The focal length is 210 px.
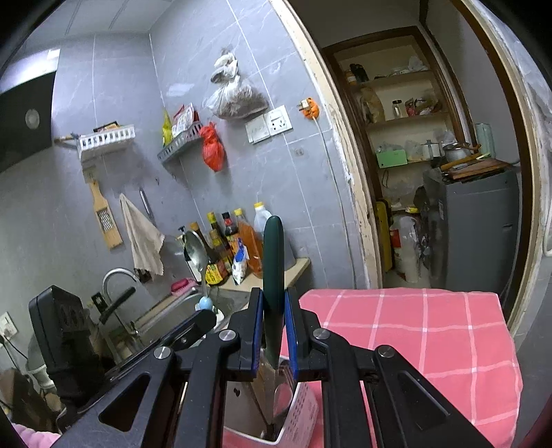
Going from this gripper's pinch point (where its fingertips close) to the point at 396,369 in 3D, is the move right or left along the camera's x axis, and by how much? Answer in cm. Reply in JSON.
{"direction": "right", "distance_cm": 4.1}

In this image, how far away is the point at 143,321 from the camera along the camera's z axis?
699 millimetres

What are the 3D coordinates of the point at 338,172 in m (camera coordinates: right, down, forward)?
(0.203, -0.210, 0.604)

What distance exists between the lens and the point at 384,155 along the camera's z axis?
55.07 inches

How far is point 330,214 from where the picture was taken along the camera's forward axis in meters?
0.675

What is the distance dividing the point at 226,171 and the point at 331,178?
1.399ft

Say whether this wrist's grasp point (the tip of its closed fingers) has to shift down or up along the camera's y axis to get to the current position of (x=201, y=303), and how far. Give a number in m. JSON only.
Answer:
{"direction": "down", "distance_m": 0.022}

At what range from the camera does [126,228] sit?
709 mm

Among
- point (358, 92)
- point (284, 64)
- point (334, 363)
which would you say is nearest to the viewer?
point (334, 363)

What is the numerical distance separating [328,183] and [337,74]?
144.1 centimetres

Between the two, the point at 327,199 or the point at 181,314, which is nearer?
the point at 327,199

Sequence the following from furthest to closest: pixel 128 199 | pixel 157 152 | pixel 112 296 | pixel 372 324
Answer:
pixel 157 152 > pixel 128 199 > pixel 112 296 > pixel 372 324

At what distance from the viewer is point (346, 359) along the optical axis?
6.2 cm

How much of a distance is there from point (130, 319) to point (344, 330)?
807 millimetres

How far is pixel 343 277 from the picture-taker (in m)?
0.748

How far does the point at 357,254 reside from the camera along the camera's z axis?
2.252 ft

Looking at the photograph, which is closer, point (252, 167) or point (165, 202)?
point (252, 167)

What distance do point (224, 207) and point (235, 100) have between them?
47.1cm

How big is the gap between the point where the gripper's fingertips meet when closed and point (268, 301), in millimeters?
20

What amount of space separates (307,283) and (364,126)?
142.8cm

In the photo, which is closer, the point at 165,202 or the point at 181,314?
the point at 181,314

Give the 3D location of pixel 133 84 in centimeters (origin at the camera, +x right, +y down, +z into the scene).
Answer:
(-71.5, -80.5, 68.2)

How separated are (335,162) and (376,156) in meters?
1.141

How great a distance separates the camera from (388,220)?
1.413m

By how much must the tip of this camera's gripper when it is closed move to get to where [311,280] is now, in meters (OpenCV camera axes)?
(0.151, 0.121, 0.699)

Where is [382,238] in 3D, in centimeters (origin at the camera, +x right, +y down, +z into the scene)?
(81.6, -1.2, 143.1)

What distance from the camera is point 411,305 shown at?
36.8 cm
